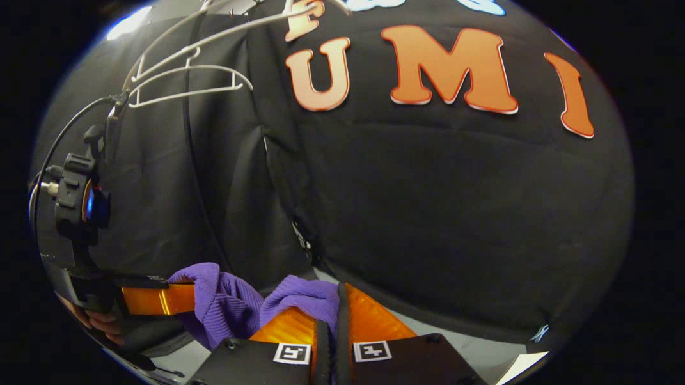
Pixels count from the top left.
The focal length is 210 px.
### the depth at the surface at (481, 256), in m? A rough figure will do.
0.51m

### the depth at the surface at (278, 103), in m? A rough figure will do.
0.85m

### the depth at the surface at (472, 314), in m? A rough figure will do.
0.55m

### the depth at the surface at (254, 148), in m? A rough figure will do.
0.91m

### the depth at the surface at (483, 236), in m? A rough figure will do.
0.50m

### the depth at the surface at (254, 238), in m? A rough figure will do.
0.93m

